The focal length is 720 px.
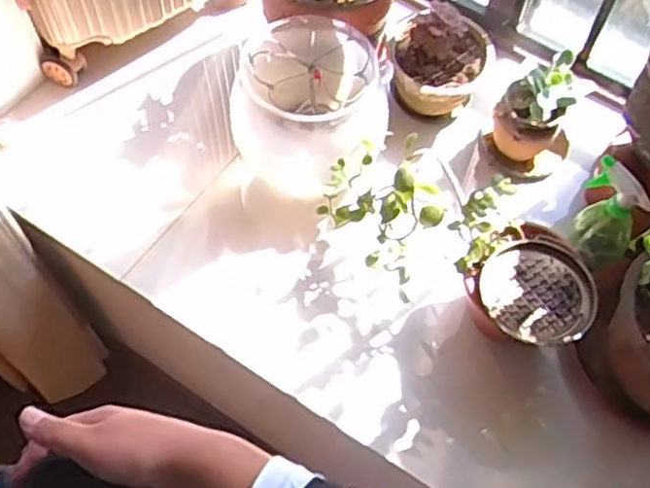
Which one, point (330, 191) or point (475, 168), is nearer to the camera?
point (330, 191)

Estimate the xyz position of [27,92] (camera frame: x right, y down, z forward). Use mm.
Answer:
(-504, -257, 1251)

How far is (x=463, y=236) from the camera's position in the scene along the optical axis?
2.988ft

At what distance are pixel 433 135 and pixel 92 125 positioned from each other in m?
0.560

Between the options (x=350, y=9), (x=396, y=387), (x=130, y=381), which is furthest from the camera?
(x=130, y=381)

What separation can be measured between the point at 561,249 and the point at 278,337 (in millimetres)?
417

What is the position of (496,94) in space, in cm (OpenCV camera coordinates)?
(27.8, -24.3, 116.3)

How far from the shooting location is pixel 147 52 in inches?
49.67

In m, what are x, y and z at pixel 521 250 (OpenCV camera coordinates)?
(0.261, 0.008, 0.948)

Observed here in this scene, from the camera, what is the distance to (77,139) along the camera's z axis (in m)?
1.197

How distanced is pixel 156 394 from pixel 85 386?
13.2 cm

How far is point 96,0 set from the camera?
1.110 meters

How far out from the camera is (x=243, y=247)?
112.3 centimetres

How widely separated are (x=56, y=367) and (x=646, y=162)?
104.9 centimetres

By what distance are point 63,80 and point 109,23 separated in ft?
0.450

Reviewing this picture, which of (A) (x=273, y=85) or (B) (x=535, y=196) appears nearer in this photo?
(A) (x=273, y=85)

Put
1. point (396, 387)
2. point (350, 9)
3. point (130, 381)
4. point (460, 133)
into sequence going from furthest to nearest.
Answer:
point (130, 381), point (460, 133), point (350, 9), point (396, 387)

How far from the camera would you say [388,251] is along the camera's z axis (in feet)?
3.292

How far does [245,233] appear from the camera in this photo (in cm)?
114.2

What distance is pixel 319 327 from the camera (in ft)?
3.489

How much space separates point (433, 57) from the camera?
112.6 cm

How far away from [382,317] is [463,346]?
0.130 meters

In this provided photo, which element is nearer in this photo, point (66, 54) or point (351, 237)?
point (351, 237)
